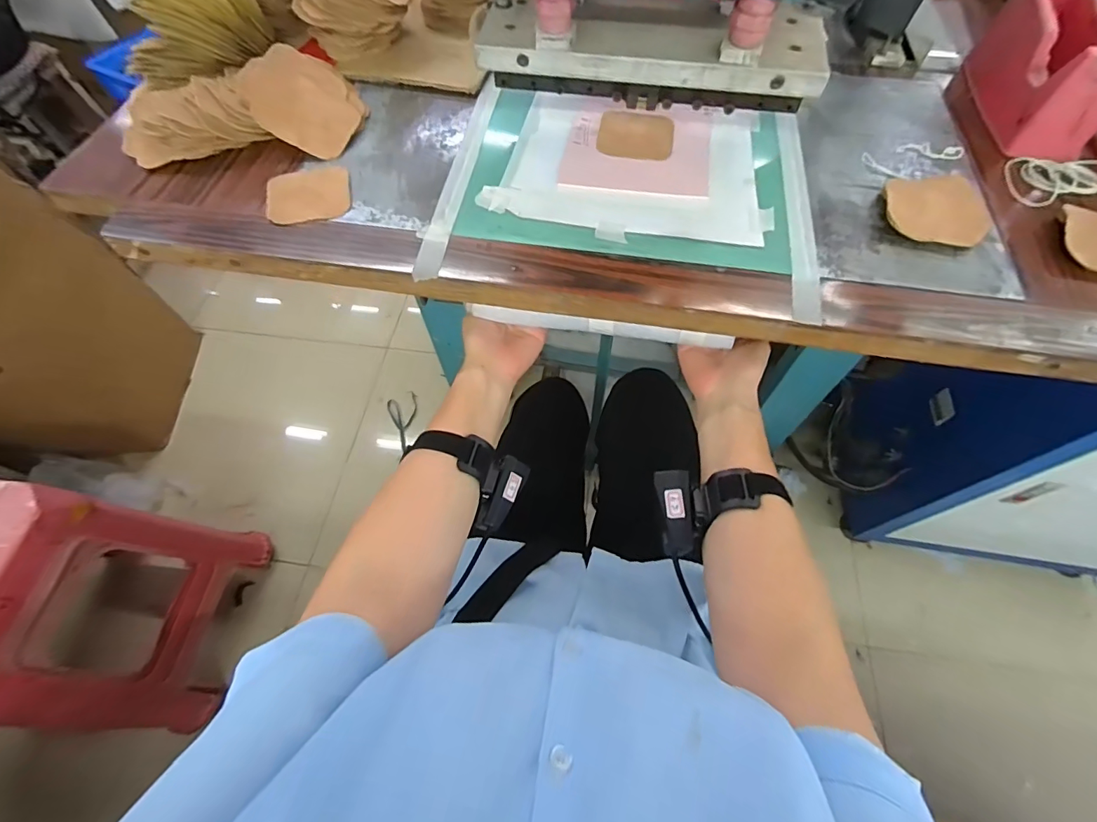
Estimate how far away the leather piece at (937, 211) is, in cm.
45.6
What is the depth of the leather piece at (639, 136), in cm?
52.5
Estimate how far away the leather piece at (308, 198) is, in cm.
48.5
